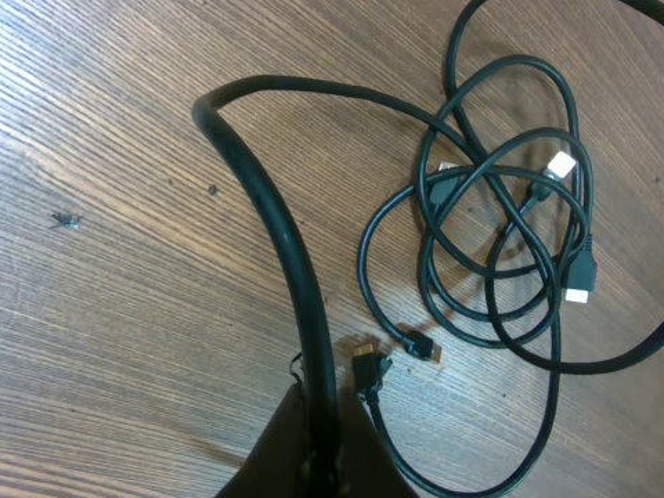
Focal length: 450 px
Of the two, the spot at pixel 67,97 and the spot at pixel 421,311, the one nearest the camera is the spot at pixel 67,97.
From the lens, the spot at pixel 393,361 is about 28.7 cm away.
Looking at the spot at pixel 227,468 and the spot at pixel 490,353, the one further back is the spot at pixel 490,353.
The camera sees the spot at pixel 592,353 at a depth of 37.3 cm.
